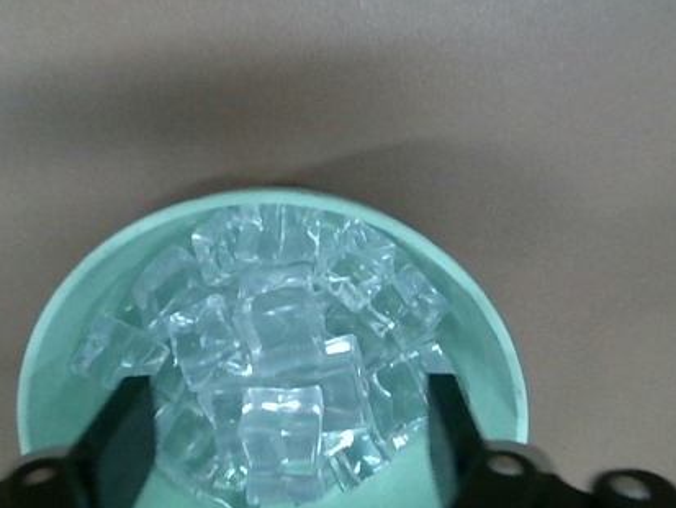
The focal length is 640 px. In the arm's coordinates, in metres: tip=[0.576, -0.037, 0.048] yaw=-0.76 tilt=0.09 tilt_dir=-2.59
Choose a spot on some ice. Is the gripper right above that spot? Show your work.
Ice: at (269, 371)
Going straight down, the gripper lands at: (296, 350)
Offset right in the picture ≈ -0.008 m
Offset up in the picture ≈ -0.008 m
Picture right, in the arm's axes = (cos(yaw), sin(yaw)) = (cos(-0.76), sin(-0.76)) = (0.725, -0.689)
Picture up, in the arm's axes = (-sin(yaw), cos(yaw)) = (0.689, 0.725)
Move = offset right × picture right + offset up × picture up = -0.008 × (0.725, -0.689) + (-0.008) × (0.689, 0.725) = (-0.011, 0.000) m
New position = tip + move = (0.576, -0.037) + (-0.011, 0.000) = (0.565, -0.037) m
Length of the move = √((-0.011)² + 0.000²) = 0.011 m
Lined up (within 0.02 m)? 0.011 < 0.02, so yes
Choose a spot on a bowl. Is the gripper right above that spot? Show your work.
Bowl: at (66, 349)
Going straight down, the gripper lands at: (296, 350)
Offset right in the picture ≈ -0.062 m
Offset up in the picture ≈ 0.009 m
Picture right, in the arm's axes = (cos(yaw), sin(yaw)) = (cos(-0.76), sin(-0.76)) = (0.725, -0.689)
Picture up, in the arm's axes = (-sin(yaw), cos(yaw)) = (0.689, 0.725)
Move = offset right × picture right + offset up × picture up = -0.062 × (0.725, -0.689) + 0.009 × (0.689, 0.725) = (-0.039, 0.049) m
New position = tip + move = (0.576, -0.037) + (-0.039, 0.049) = (0.537, 0.012) m
Length of the move = √((-0.039)² + 0.049²) = 0.063 m
Lined up (within 0.02 m)? 0.063 ≥ 0.02, so no
